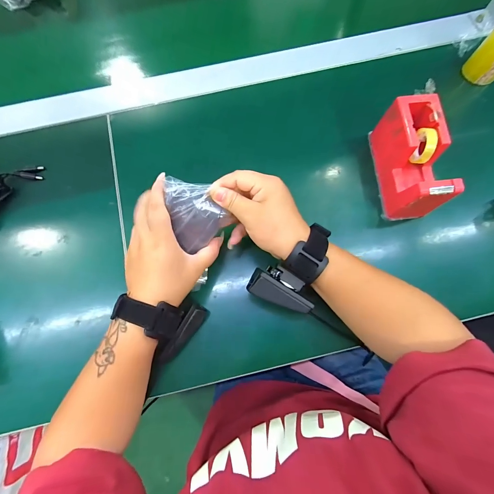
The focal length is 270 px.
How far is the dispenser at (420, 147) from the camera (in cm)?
33.6
